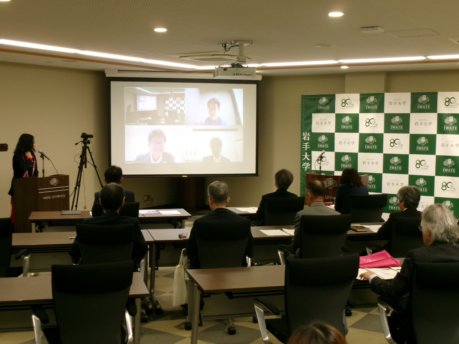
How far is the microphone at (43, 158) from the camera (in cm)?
889.9
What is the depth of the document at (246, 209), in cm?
857.9
